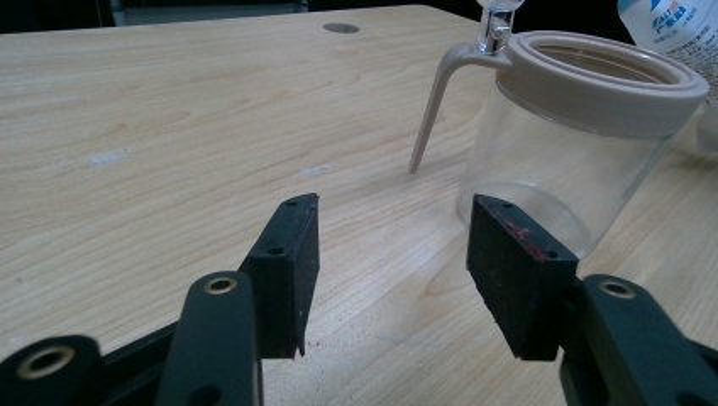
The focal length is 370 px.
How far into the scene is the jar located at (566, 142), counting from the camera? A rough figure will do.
~15 cm
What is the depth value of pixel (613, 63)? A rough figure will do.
~17 cm
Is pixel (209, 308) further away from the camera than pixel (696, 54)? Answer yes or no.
No
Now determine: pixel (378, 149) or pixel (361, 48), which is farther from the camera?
Pixel (361, 48)
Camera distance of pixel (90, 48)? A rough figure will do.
~35 cm
